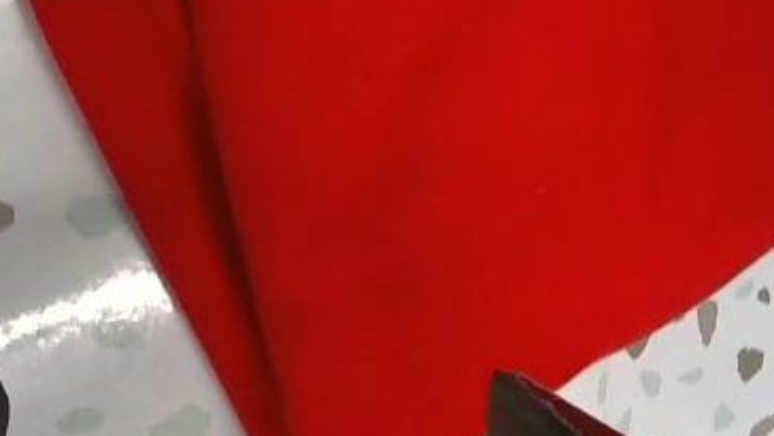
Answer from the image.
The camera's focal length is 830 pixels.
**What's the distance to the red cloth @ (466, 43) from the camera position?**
approximately 21.5 centimetres

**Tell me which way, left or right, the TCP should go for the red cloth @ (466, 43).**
right

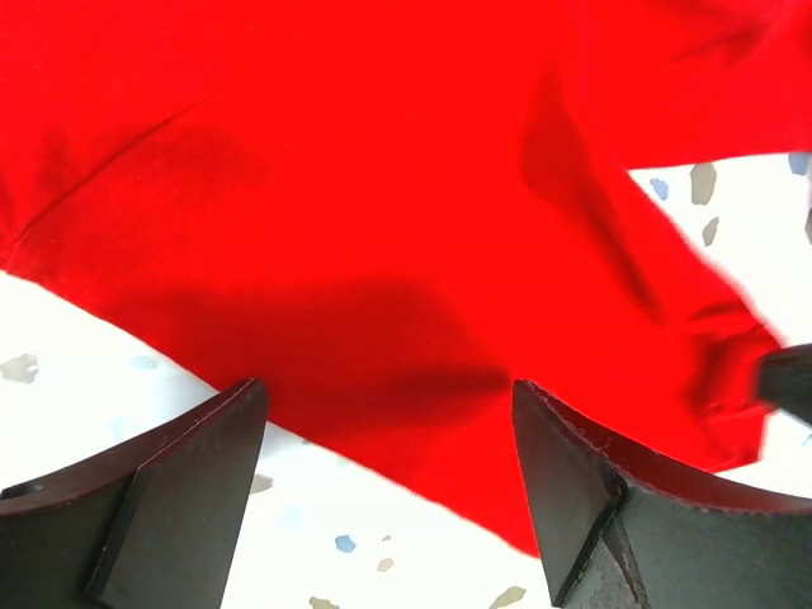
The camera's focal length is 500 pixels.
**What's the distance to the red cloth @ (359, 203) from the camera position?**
approximately 14.5 centimetres

